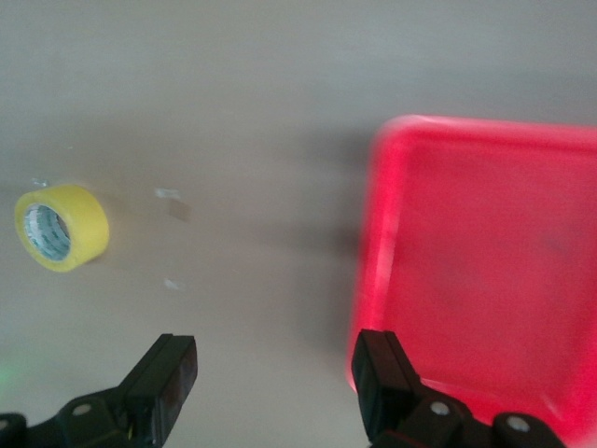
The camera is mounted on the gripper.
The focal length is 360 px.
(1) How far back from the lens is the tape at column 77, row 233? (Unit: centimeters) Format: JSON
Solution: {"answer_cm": 45.5}
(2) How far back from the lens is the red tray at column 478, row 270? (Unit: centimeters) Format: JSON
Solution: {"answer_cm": 37.6}
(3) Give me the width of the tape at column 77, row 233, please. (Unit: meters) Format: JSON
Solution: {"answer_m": 0.117}
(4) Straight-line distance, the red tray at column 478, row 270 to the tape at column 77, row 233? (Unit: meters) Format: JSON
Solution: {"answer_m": 0.476}
